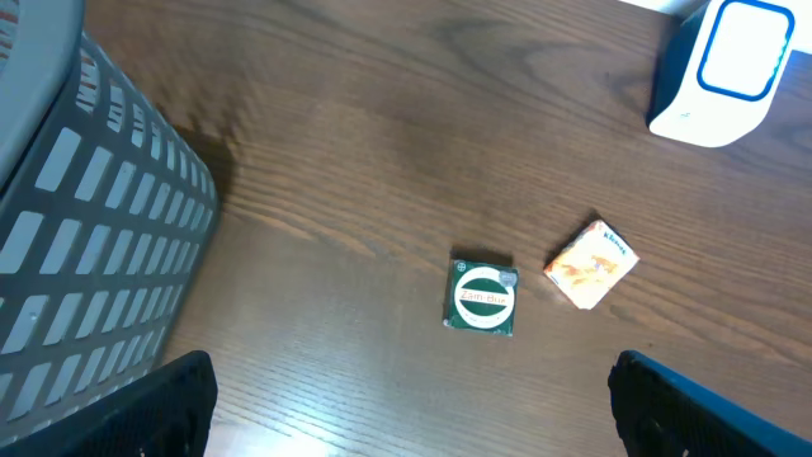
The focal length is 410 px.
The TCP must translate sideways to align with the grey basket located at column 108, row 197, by 0.151m to the left.
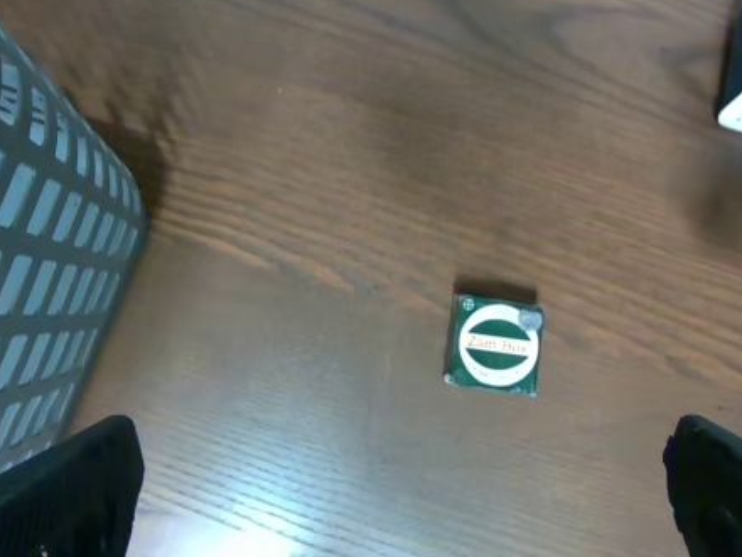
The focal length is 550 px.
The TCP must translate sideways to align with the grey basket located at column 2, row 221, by 0.153m to the left.
